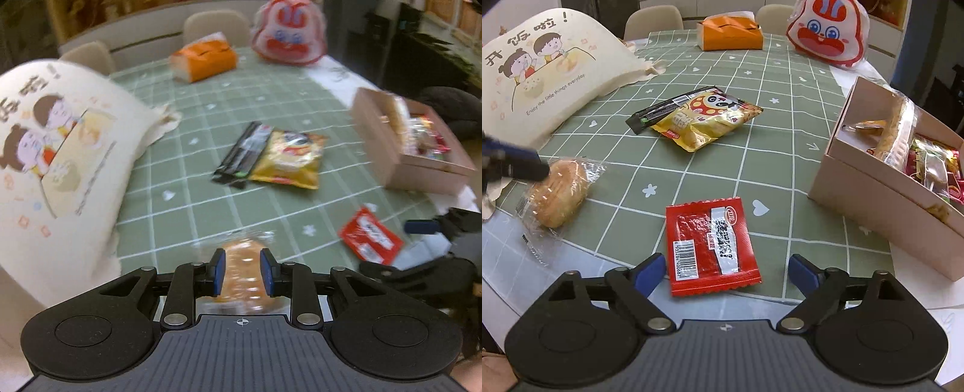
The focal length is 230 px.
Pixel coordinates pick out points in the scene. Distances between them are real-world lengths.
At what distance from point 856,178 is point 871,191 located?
1.6 cm

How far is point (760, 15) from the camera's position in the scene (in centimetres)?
91.9

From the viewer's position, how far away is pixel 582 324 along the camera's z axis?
0.048m

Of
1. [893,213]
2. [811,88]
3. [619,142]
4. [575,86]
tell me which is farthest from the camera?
[811,88]

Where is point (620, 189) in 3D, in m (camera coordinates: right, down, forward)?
(-0.099, -0.007, 0.204)

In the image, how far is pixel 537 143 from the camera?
25.3cm

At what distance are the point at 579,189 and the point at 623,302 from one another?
0.158 metres

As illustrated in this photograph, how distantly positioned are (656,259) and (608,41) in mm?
420

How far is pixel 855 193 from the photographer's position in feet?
0.524

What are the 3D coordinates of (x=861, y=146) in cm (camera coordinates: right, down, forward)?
(17.7, -6.5, 24.4)

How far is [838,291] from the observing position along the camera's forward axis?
0.070m

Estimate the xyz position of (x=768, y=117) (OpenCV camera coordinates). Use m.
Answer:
(0.058, -0.102, 0.276)

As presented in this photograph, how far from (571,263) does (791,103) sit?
0.332 meters

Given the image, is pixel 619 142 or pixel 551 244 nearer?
pixel 551 244

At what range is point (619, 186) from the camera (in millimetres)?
206

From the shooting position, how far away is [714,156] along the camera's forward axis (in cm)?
22.7

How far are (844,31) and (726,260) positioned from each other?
56.7cm

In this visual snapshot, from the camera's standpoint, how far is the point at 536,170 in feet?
0.401

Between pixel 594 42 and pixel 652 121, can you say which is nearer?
pixel 652 121

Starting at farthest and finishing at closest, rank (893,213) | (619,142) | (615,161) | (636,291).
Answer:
(619,142) > (615,161) > (893,213) > (636,291)

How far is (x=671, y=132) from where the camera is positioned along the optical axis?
24.2 centimetres

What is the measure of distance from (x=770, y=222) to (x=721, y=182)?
0.058 m
